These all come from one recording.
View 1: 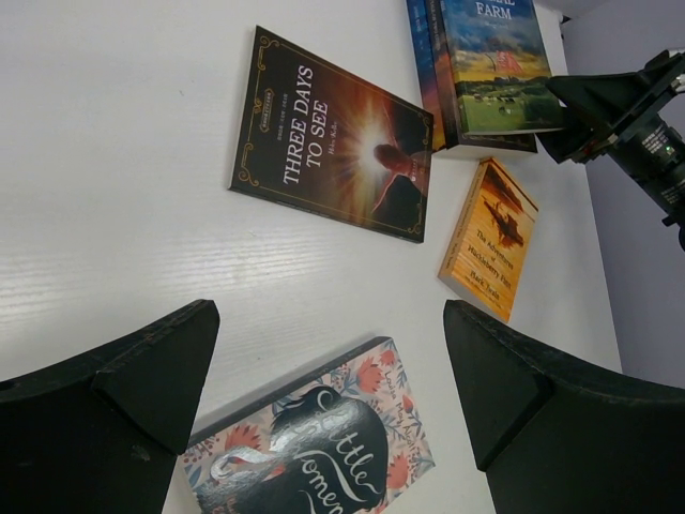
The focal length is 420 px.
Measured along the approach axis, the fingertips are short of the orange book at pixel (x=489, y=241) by 24.0 centimetres.
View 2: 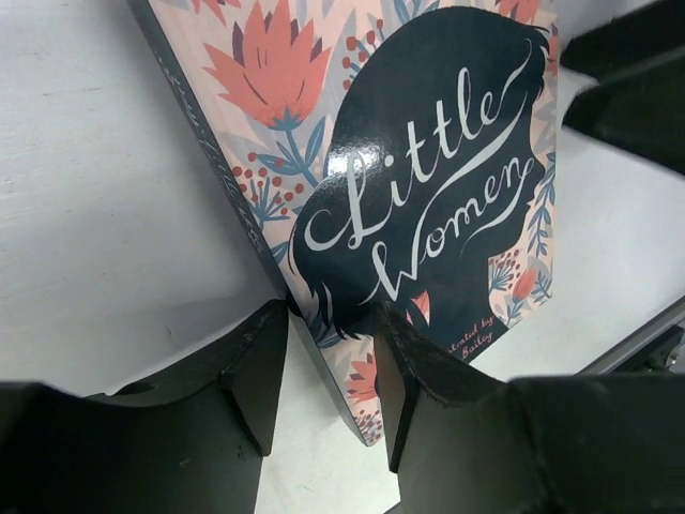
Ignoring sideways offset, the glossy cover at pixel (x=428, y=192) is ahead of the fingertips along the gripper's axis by 3.1 centimetres.
